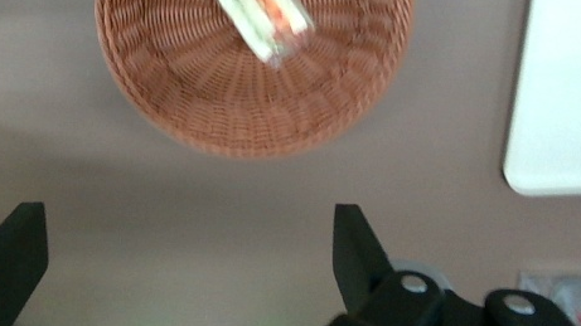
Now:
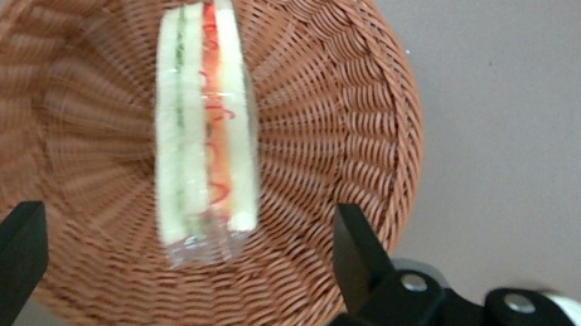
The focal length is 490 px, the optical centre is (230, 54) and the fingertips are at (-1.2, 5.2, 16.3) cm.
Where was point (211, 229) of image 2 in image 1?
[284, 39]
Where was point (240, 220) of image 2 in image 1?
[297, 24]
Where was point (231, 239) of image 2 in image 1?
[299, 38]
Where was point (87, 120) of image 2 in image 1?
[185, 39]
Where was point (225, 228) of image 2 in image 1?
[292, 34]
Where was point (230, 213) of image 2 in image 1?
[289, 24]
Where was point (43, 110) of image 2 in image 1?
[156, 49]
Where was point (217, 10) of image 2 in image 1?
out of view
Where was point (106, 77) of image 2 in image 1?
[179, 6]
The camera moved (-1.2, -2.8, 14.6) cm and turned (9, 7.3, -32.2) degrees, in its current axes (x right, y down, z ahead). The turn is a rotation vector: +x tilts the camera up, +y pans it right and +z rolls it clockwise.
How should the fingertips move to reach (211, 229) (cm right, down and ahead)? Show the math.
Match in image 1: (284, 39)
Lens distortion: small
With the camera's turn undone = (284, 39) rotated by (-9, -7.3, 32.2) degrees = (203, 126)
Disparity in y = 126 - 229 = -103 px
Pixels from centre = 126 - 54 = 72 px
Depth = (focal length * move down - pixels from centre * move ahead) / disparity = (490 * (-2.8) - 72 * 14.6) / (-103) = (-1372 - 1051.2) / (-103) = -2423.2 / (-103) = 23.5 cm
Right of the camera = (x - centre x) * depth / focal length = (211 - 230) * 23.5 / 490 = -0.9 cm
Down from the camera = (y - centre y) * depth / focal length = (229 - 54) * 23.5 / 490 = 8.4 cm
Offset = (right, down, depth) - fingertips = (-0.9, 8.4, 23.5) - (-1.2, 5.2, 16.3) = (0.3, 3.2, 7.2) cm
Between the fingers? no
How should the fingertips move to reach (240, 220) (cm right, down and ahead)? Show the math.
Match in image 1: (297, 24)
Lens distortion: small
With the camera's turn undone = (297, 24) rotated by (-9, -7.3, 32.2) degrees = (222, 120)
Disparity in y = 120 - 220 = -100 px
Pixels from centre = 120 - 54 = 66 px
Depth = (focal length * move down - pixels from centre * move ahead) / disparity = (490 * (-2.8) - 66 * 14.6) / (-100) = (-1372 - 963.6) / (-100) = -2335.6 / (-100) = 23.4 cm
Right of the camera = (x - centre x) * depth / focal length = (240 - 230) * 23.4 / 490 = 0.5 cm
Down from the camera = (y - centre y) * depth / focal length = (220 - 54) * 23.4 / 490 = 7.9 cm
Offset = (right, down, depth) - fingertips = (0.5, 7.9, 23.4) - (-1.2, 5.2, 16.3) = (1.7, 2.7, 7.1) cm
Between the fingers? no
